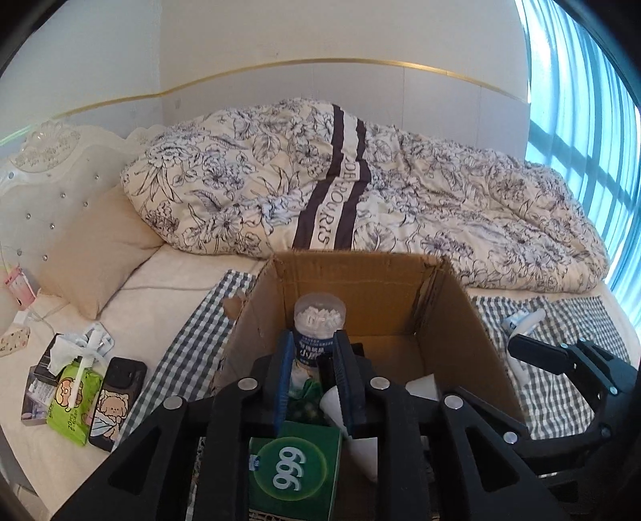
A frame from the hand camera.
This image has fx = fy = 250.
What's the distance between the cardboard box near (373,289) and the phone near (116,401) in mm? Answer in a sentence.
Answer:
The estimated distance from the phone near (116,401) to the cardboard box near (373,289) is 412 millimetres.
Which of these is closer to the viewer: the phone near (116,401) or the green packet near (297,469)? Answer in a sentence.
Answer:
Measured from the camera, the closer of the phone near (116,401) and the green packet near (297,469) is the green packet.
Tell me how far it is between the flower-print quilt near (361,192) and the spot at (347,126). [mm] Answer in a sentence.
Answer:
The estimated distance from the spot at (347,126) to the flower-print quilt near (361,192) is 276 millimetres.
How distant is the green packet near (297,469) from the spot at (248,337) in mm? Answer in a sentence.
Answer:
Measured point to point, the spot at (248,337) and the green packet near (297,469) are 128 millimetres apart.
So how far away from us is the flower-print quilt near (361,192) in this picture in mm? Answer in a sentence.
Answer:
Relative to the camera, the flower-print quilt near (361,192) sits at a depth of 620 millimetres.
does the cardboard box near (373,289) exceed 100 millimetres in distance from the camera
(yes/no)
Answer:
yes
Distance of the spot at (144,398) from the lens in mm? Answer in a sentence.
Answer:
From the viewpoint of this photo, the spot at (144,398) is 262 millimetres away.
